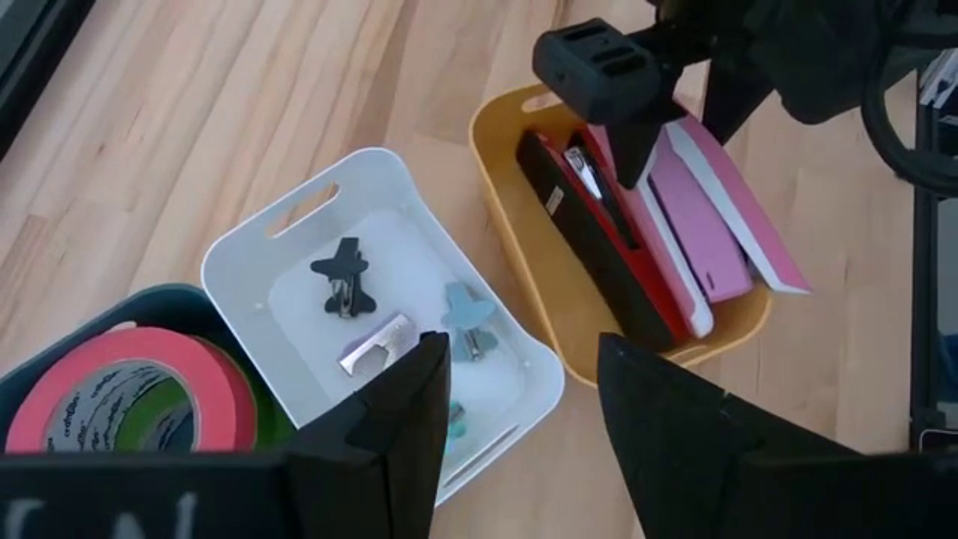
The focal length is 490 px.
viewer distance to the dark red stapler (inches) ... 13.0
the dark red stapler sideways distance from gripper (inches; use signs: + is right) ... +2.6
